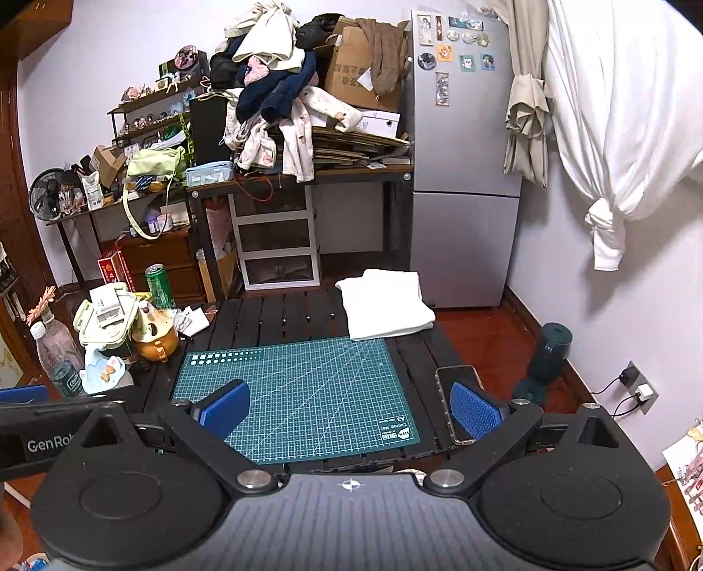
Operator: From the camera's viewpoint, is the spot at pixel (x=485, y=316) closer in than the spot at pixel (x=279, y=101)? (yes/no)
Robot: No.
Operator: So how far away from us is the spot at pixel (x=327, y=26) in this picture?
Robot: 103.9 cm.
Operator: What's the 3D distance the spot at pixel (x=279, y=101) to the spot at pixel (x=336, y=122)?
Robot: 25.0 cm.
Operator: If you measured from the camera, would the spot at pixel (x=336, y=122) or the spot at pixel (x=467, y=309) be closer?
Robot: The spot at pixel (x=336, y=122).
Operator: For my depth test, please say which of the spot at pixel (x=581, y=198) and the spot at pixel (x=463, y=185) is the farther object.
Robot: The spot at pixel (x=463, y=185).
